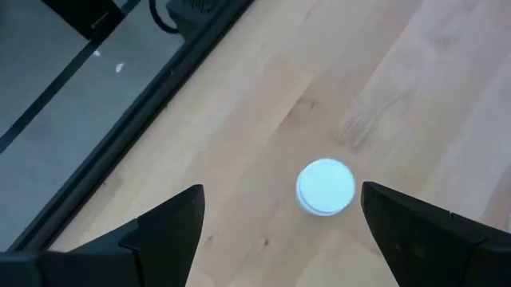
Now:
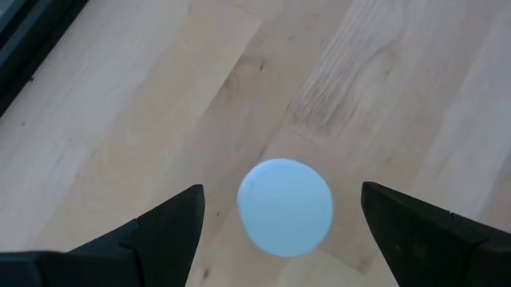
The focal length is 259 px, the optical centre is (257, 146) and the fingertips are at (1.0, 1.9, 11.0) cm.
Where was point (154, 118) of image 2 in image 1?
[238, 136]
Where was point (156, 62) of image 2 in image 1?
[240, 101]
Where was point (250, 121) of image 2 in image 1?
[303, 141]
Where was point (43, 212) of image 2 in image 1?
[165, 191]
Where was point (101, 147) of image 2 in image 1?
[202, 153]
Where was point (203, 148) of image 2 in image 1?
[270, 156]
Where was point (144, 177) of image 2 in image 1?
[229, 173]
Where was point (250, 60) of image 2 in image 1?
[304, 102]
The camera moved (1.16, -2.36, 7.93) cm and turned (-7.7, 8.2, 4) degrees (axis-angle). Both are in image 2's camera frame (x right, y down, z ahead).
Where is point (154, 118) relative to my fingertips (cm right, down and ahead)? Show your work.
Same point in image 1: (238, 136)
Lens distortion: small
With the camera's turn undone = (238, 136) rotated by (7.7, -8.2, -4) degrees = (198, 103)
Disparity in x = 198 - 154 = 44 px
Pixels from centre = 198 - 257 = -59 px
Depth = (focal length · move right - pixels from centre · move ahead) / disparity = (259 · 1.16 - (-59) · 7.93) / 44 = (300.44 - (-467.87)) / 44 = 768.31 / 44 = 17.5 cm
Right of the camera = (x - centre x) · depth / focal length = (154 - 257) · 17.5 / 259 = -7.0 cm
Down from the camera = (y - centre y) · depth / focal length = (118 - 146) · 17.5 / 259 = -1.9 cm
Offset = (right, down, depth) - fingertips = (-7.0, -1.9, 17.5) - (1.0, 1.9, 11.0) = (-8.0, -3.8, 6.5) cm
Between the fingers? no
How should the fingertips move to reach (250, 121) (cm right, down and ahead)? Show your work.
Same point in image 1: (303, 141)
Lens distortion: small
With the camera's turn undone = (303, 141) rotated by (7.7, -8.2, -4) degrees = (264, 104)
Disparity in y = 104 - 121 = -17 px
Pixels from centre = 104 - 146 = -42 px
Depth = (focal length · move down - pixels from centre · move ahead) / disparity = (259 · (-2.36) - (-42) · 7.93) / (-17) = (-611.24 - (-333.06)) / (-17) = -278.18 / (-17) = 16.4 cm
Right of the camera = (x - centre x) · depth / focal length = (250 - 257) · 16.4 / 259 = -0.4 cm
Down from the camera = (y - centre y) · depth / focal length = (121 - 146) · 16.4 / 259 = -1.6 cm
Offset = (right, down, depth) - fingertips = (-0.4, -1.6, 16.4) - (1.0, 1.9, 11.0) = (-1.4, -3.5, 5.4) cm
Between the fingers? no
